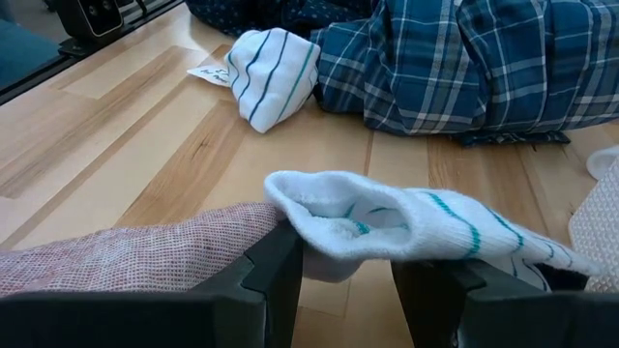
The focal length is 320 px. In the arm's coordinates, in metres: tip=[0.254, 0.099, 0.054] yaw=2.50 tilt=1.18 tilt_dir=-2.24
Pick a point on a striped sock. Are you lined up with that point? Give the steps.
Striped sock: at (340, 232)
Where the gripper would land if lowered straight down: (343, 229)
Error right in the image ~ -0.005 m
Error up in the image ~ -0.014 m
Image right, in the arm's axes = (cos(yaw), sin(yaw)) = (cos(2.50), sin(2.50)) = (-0.801, 0.598)
Image up, in the arm's axes = (-sin(yaw), cos(yaw)) = (-0.598, -0.801)
Move = error right * image right + error up * image up = -0.005 * (-0.801, 0.598) + (-0.014) * (-0.598, -0.801) = (0.012, 0.008) m
New position = tip + move = (0.254, 0.099) + (0.012, 0.008) = (0.266, 0.107) m
Distance to move = sqrt(0.012**2 + 0.008**2) = 0.014 m
Lined up (within 0.02 m)? 0.014 < 0.02, so yes
